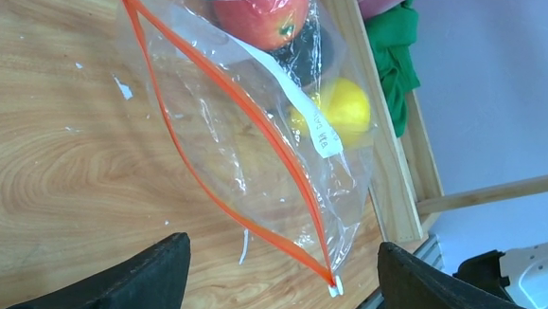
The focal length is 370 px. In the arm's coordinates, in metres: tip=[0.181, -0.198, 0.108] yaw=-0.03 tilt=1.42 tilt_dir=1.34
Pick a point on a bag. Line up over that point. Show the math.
Bag: pixel (309, 190)
Where the gripper would land: (133, 280)
Error right in the image ≈ 0.056 m
Error up in the image ≈ 0.057 m
Image right, in the arm's axes = (cos(yaw), sin(yaw)) = (cos(-0.03), sin(-0.03)) = (1.000, -0.030)
Image up, in the arm's axes = (-sin(yaw), cos(yaw)) = (0.030, 1.000)
Move = error right · image right + error up · image up = 0.056 · (1.000, -0.030) + 0.057 · (0.030, 1.000) = (0.058, 0.055) m
Goal = tip + move = (0.181, -0.198) + (0.058, 0.055) = (0.239, -0.143) m
Length of the move = √(0.058² + 0.055²) = 0.080 m
Lined up to begin with (within 0.02 m)? 0.080 ≥ 0.02, so no
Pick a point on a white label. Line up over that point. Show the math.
White label: pixel (326, 138)
Where the gripper would land: (133, 280)
Error right in the image ≈ 0.065 m
Error up in the image ≈ 0.097 m
Image right, in the arm's axes = (cos(yaw), sin(yaw)) = (cos(-0.03), sin(-0.03)) = (1.000, -0.030)
Image up, in the arm's axes = (-sin(yaw), cos(yaw)) = (0.030, 1.000)
Move = error right · image right + error up · image up = 0.065 · (1.000, -0.030) + 0.097 · (0.030, 1.000) = (0.068, 0.095) m
Goal = tip + move = (0.181, -0.198) + (0.068, 0.095) = (0.249, -0.103) m
Length of the move = √(0.068² + 0.095²) = 0.117 m
Lined up to begin with (within 0.02 m)? 0.117 ≥ 0.02, so no
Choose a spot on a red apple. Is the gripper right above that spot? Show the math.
Red apple: pixel (264, 15)
Where the gripper would land: (133, 280)
Error right in the image ≈ 0.030 m
Error up in the image ≈ 0.204 m
Image right, in the arm's axes = (cos(yaw), sin(yaw)) = (cos(-0.03), sin(-0.03)) = (1.000, -0.030)
Image up, in the arm's axes = (-sin(yaw), cos(yaw)) = (0.030, 1.000)
Move = error right · image right + error up · image up = 0.030 · (1.000, -0.030) + 0.204 · (0.030, 1.000) = (0.036, 0.203) m
Goal = tip + move = (0.181, -0.198) + (0.036, 0.203) = (0.217, 0.005) m
Length of the move = √(0.036² + 0.203²) = 0.206 m
Lined up (within 0.02 m)? 0.206 ≥ 0.02, so no
